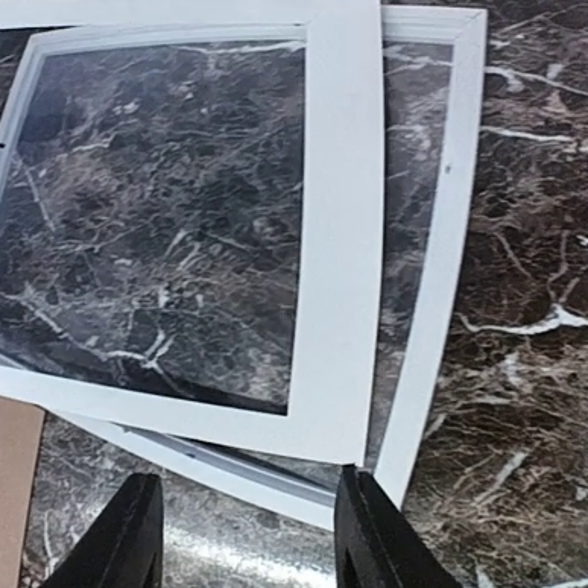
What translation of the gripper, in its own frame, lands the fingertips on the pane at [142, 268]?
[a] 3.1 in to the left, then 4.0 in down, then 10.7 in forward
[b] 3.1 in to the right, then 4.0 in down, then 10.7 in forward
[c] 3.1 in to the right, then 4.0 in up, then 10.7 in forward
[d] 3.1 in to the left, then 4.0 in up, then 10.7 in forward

[a] 3.1 in to the left, then 4.0 in down, then 10.7 in forward

